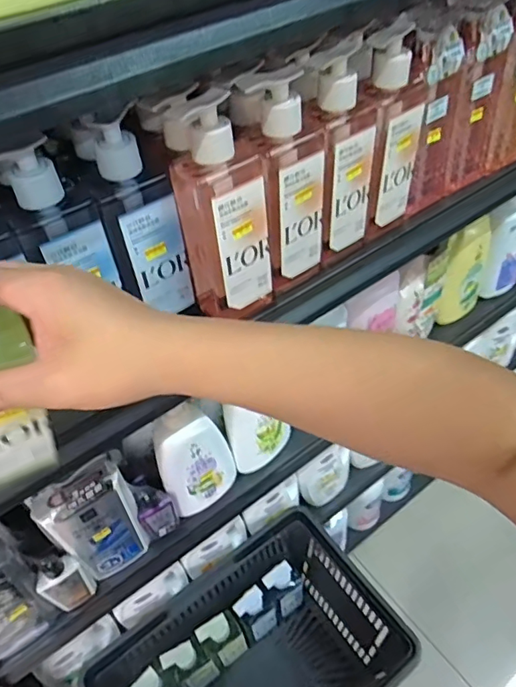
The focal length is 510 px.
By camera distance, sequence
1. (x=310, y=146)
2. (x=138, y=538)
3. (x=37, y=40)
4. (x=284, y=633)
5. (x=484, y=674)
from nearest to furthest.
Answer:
(x=37, y=40) < (x=310, y=146) < (x=138, y=538) < (x=284, y=633) < (x=484, y=674)

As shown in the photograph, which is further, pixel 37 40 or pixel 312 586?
pixel 312 586

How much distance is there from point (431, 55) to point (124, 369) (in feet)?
1.468

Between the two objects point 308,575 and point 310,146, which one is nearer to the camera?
point 310,146

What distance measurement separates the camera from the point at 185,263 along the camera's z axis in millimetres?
508

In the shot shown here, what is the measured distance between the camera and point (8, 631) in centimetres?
62.1

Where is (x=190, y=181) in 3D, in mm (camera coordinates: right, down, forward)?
(-56, -134, 422)

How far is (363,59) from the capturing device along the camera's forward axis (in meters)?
0.514

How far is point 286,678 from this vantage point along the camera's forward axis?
1.008 m

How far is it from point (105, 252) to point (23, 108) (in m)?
0.163

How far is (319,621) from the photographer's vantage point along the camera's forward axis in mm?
1065

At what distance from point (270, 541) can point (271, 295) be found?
0.623 metres

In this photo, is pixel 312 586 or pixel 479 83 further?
pixel 312 586

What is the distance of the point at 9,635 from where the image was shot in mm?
624

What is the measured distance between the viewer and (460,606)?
135.1cm

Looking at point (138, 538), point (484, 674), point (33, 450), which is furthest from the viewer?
point (484, 674)

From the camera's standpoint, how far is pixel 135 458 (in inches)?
29.45

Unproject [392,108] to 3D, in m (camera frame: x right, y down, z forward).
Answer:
(0.133, -0.233, 0.508)

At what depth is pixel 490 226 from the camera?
0.867 metres

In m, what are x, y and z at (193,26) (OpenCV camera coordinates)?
(-0.040, -0.198, 0.319)

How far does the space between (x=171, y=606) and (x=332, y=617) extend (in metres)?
0.361

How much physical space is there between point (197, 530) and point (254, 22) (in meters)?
0.682

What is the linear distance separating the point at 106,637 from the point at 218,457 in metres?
0.451
